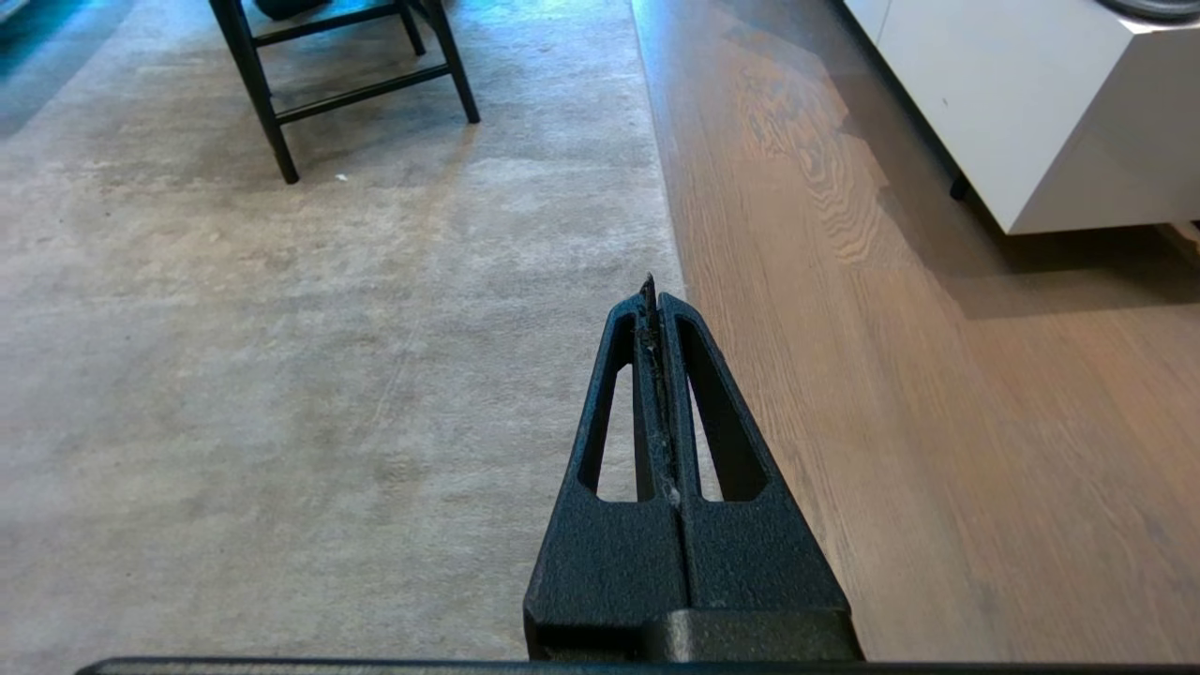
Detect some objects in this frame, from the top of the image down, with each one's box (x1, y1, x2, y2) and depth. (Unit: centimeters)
1. grey rug: [0, 0, 682, 675], 90.0 cm
2. white cabinet: [846, 0, 1200, 233], 76.7 cm

